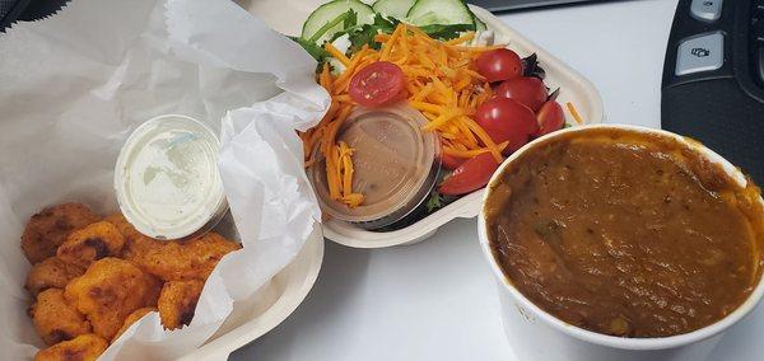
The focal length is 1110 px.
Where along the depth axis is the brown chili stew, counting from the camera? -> 44.6cm
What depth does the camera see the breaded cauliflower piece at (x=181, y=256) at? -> 53.0cm
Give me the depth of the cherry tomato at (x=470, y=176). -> 52.8cm
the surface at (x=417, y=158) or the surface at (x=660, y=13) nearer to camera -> the surface at (x=417, y=158)
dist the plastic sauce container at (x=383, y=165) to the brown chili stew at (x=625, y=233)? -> 14.2cm
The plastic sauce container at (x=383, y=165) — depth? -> 54.5cm
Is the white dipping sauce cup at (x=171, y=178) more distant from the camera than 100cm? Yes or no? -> no
